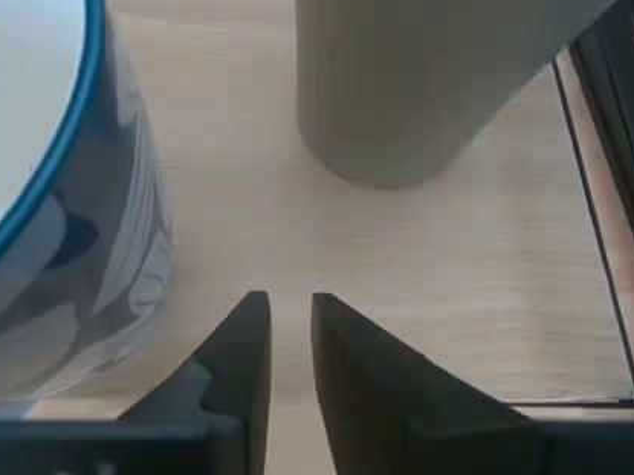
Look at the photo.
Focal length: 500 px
Query: For this photo, is pixel (332, 147) or pixel (26, 336) closer to the camera?
Result: Pixel (26, 336).
Query: In this picture, how far from the camera is pixel (280, 431)? Roughly is fine.
Result: About 139 mm.
Query: How much more depth does pixel (562, 283) have than pixel (112, 191)? Roughly is fine.
Result: About 95 mm.
